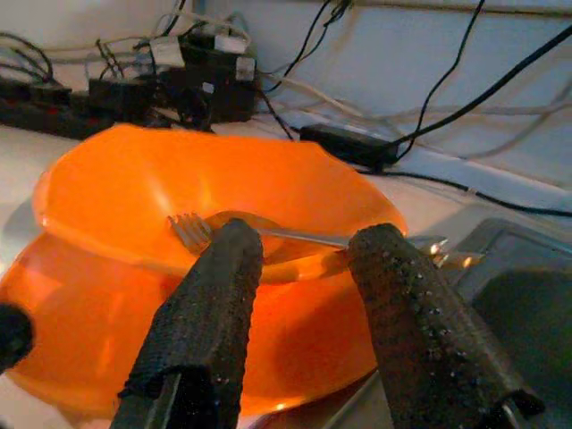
The real-world distance between the surface at (474, 189) and the surface at (96, 155) is approximately 41.4cm.
Measured point to point, the surface at (165, 212) and the surface at (160, 38) are 42.5cm apart.
The distance from the camera to the surface at (465, 214) exceeds that to the surface at (165, 212) by 13.6cm.
When the surface at (474, 189) and the surface at (96, 155) are compared by camera distance, the farther is the surface at (474, 189).
The surface at (465, 214) and the surface at (190, 160) are 29.6cm apart.
Of the surface at (190, 160) and the surface at (35, 279), the one sitting further away is the surface at (190, 160).
The estimated depth of the surface at (160, 38) from the camera is 55.9cm.
